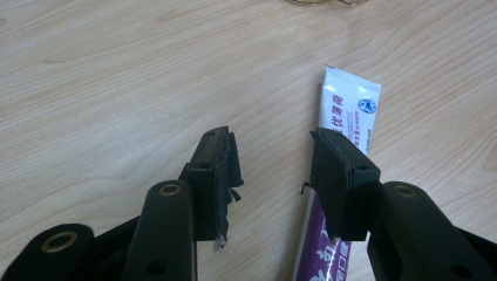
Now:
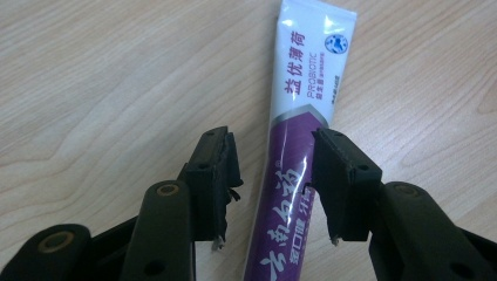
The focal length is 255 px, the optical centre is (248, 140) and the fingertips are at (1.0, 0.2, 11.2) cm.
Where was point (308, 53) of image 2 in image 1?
[346, 111]
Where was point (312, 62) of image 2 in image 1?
[349, 118]
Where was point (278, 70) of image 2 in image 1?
[323, 121]
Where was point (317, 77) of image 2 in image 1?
[354, 129]
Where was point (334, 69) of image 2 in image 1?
[367, 124]
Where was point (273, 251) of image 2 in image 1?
[322, 269]
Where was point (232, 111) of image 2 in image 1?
[282, 152]
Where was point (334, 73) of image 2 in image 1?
[367, 127]
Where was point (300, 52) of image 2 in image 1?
[340, 109]
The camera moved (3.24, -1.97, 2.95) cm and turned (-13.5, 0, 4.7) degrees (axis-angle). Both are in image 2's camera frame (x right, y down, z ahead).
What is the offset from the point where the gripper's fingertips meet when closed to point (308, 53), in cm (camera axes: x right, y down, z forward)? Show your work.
Match in image 1: (346, 111)
Lens distortion: small
Without the rotation = (346, 111) rotated by (13.5, 0, -4.7) degrees = (347, 39)
Parallax in x = 347 - 308 = 39 px
Pixels from centre = 347 - 248 = 99 px
Depth = (focal length * move right - pixels from centre * move ahead) / parallax = (255 * 3.24 - 99 * 2.95) / 39 = (826.2 - 292.05) / 39 = 534.15 / 39 = 13.7 cm
Right of the camera = (x - centre x) * depth / focal length = (308 - 248) * 13.7 / 255 = 3.2 cm
Down from the camera = (y - centre y) * depth / focal length = (53 - 140) * 13.7 / 255 = -4.7 cm
From the fingertips = (right, down, depth) - fingertips = (3.2, -4.7, 13.7) - (1.0, 0.2, 11.2) = (2.2, -4.9, 2.5) cm
Between the fingers? no
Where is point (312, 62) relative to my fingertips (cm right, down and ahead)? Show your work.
Match in image 1: (349, 118)
Lens distortion: small
Without the rotation = (349, 118) rotated by (13.5, 0, -4.7) degrees = (350, 46)
Parallax in x = 350 - 312 = 38 px
Pixels from centre = 350 - 248 = 102 px
Depth = (focal length * move right - pixels from centre * move ahead) / parallax = (255 * 3.24 - 102 * 2.95) / 38 = (826.2 - 300.9) / 38 = 525.3 / 38 = 13.8 cm
Right of the camera = (x - centre x) * depth / focal length = (312 - 248) * 13.8 / 255 = 3.5 cm
Down from the camera = (y - centre y) * depth / focal length = (62 - 140) * 13.8 / 255 = -4.2 cm
From the fingertips = (right, down, depth) - fingertips = (3.5, -4.2, 13.8) - (1.0, 0.2, 11.2) = (2.5, -4.4, 2.6) cm
Between the fingers? no
